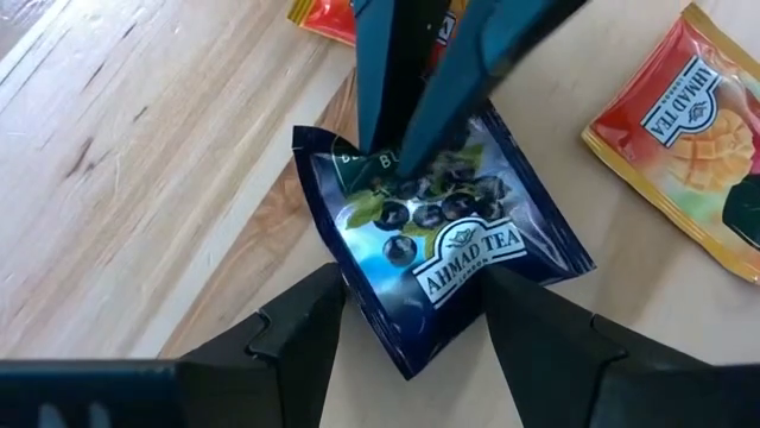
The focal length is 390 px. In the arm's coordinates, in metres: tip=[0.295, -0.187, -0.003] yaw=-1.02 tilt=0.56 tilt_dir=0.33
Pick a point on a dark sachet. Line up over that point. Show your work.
Dark sachet: pixel (412, 232)
Where the gripper would land: (418, 284)
Offset right in the image: about -0.002 m
Offset up in the image: about 0.014 m
Image right, in the arm's axes = (cos(yaw), sin(yaw)) = (cos(-1.02), sin(-1.02)) = (0.523, -0.852)
Image up, in the arm's axes = (-sin(yaw), cos(yaw)) = (0.852, 0.523)
Move = offset right * image right + offset up * image up = -0.002 * (0.523, -0.852) + 0.014 * (0.852, 0.523) = (0.011, 0.009) m
Target = tip + move = (0.295, -0.187) + (0.011, 0.009) = (0.306, -0.178) m
Distance to move = sqrt(0.011^2 + 0.009^2) = 0.014 m
Lined up before moving (within 0.02 m)? 0.014 < 0.02, so yes
